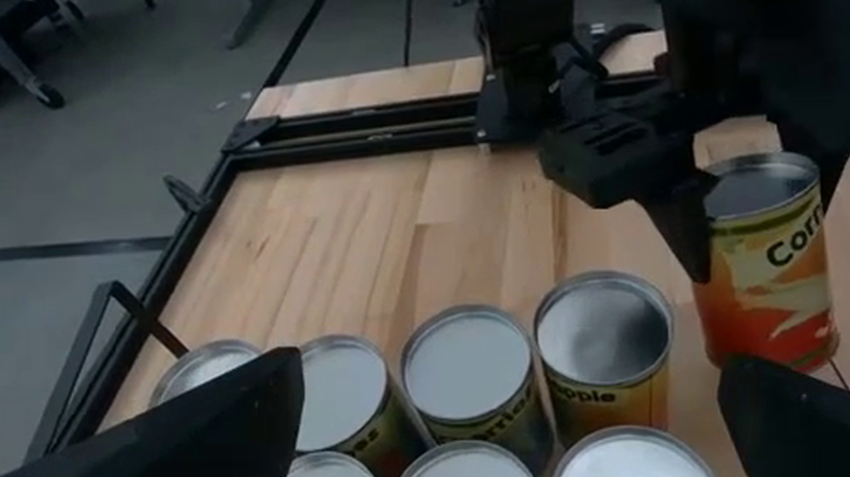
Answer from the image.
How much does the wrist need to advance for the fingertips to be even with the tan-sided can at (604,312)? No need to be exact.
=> 7 inches
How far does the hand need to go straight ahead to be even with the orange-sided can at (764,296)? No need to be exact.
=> 7 inches
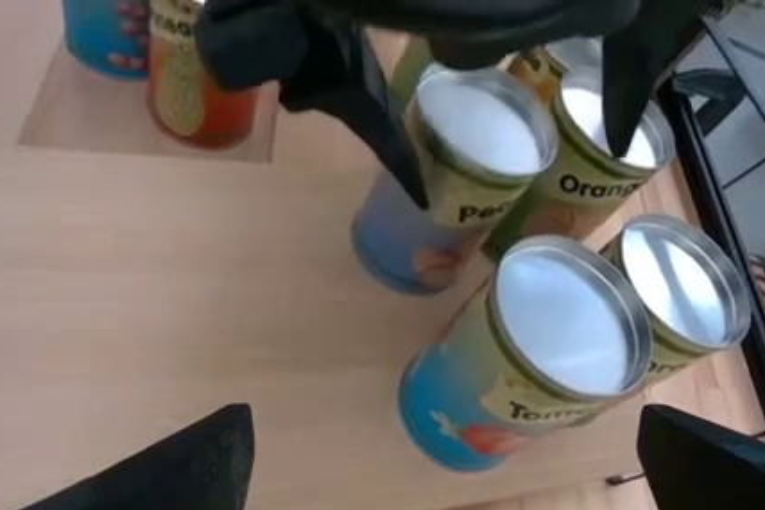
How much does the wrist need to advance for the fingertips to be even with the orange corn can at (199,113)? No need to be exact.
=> 11 inches
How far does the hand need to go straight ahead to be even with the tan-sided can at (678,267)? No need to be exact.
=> 6 inches
